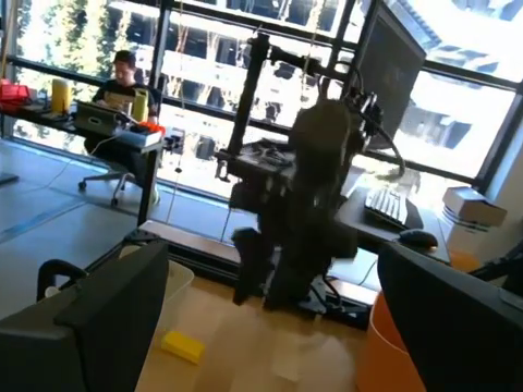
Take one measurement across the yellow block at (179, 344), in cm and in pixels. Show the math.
Real size ~ 6.3 cm
Edges: (163, 337), (201, 354)
Apparent size = sqrt((201 - 163)**2 + (354 - 337)**2) = 42 px
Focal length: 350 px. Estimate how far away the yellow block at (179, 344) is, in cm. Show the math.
Distance from the camera = focal length * real size / apparent size = 350 * 6.3 / 42 = 52.5 cm
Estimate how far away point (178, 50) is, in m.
3.307
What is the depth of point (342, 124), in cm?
38.4
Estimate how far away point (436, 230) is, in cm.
115.6
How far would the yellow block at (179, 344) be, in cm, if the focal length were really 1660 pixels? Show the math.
Distance from the camera = focal length * real size / apparent size = 1660 * 6.3 / 42 = 249.0 cm
